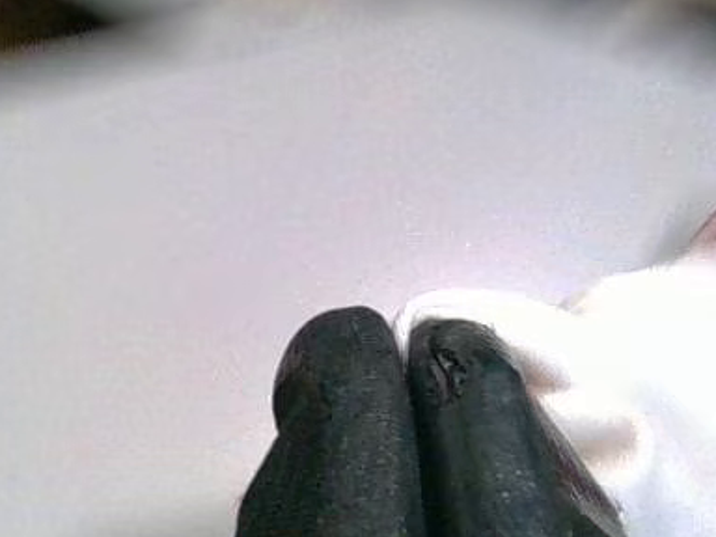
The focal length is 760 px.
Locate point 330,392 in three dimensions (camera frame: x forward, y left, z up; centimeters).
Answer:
(7.2, 0.3, -1.2)

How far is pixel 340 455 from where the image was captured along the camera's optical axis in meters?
0.06

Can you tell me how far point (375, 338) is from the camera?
84 millimetres

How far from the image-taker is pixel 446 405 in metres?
0.07

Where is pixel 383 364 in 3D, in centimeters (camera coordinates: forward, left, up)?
(7.8, -0.2, -1.0)

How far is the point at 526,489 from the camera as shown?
0.06 m

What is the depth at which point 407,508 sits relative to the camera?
0.06 meters

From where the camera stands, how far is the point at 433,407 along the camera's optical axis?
74mm

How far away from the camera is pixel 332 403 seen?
0.230ft

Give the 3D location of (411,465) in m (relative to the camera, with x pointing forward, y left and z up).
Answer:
(0.065, -0.005, -0.017)

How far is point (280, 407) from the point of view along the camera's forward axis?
0.08 metres

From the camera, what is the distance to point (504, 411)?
0.229 ft
